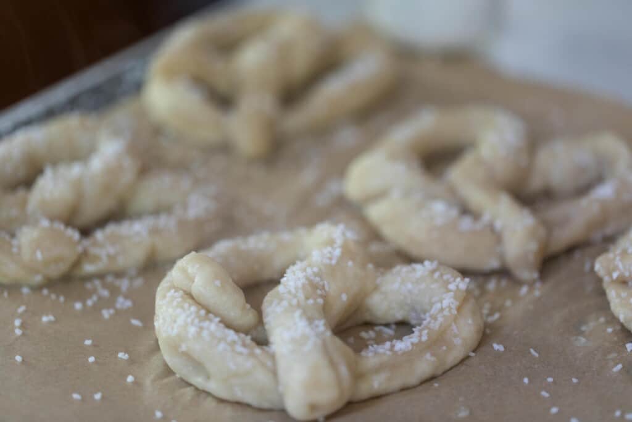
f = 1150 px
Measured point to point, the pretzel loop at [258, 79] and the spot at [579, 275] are 191 mm apart.
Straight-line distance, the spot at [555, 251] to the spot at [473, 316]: 65 mm.
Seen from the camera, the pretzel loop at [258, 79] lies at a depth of 572 mm.
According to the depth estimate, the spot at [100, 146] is 519 mm from the camera.
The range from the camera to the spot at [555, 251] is 485 mm.
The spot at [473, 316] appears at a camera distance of 441 mm.
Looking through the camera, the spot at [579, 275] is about 477 mm away.
